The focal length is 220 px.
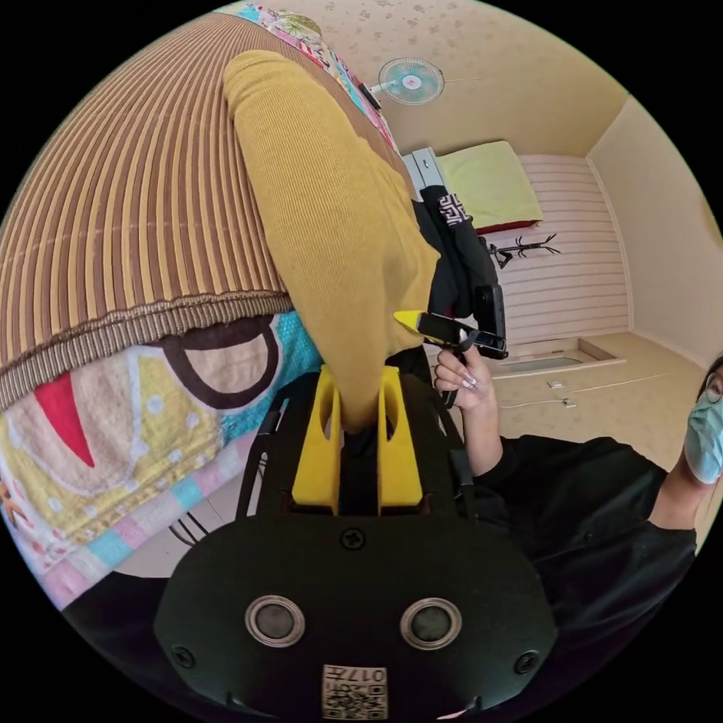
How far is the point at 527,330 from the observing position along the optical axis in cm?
259.9

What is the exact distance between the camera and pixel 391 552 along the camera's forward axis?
41 millimetres

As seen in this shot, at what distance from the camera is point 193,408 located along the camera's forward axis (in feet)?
0.326

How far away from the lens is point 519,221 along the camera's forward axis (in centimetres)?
187.1

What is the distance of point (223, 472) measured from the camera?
14.6cm

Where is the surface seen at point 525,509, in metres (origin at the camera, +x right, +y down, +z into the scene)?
(0.284, 0.251, 0.251)

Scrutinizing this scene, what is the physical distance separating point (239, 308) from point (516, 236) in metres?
3.366

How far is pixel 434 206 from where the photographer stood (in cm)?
53.8

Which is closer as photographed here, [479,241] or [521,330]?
[479,241]

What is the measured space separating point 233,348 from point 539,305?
11.616ft

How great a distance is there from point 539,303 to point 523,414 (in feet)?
6.938

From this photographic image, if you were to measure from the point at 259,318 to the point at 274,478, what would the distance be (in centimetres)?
10.8

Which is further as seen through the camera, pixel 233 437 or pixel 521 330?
pixel 521 330

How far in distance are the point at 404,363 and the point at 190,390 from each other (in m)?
0.489

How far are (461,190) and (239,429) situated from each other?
308.3 centimetres

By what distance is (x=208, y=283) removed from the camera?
0.101 meters

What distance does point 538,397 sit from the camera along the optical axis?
1.365 m

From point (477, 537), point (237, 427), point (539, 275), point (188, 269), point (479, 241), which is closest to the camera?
point (477, 537)

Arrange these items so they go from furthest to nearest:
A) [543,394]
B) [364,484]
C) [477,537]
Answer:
[543,394] → [364,484] → [477,537]

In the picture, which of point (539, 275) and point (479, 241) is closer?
point (479, 241)

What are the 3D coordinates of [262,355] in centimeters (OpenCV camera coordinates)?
(-6.9, -0.5, 14.3)

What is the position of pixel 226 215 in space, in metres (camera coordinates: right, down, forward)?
(-0.090, -0.099, 0.110)

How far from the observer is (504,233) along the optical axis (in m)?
2.203
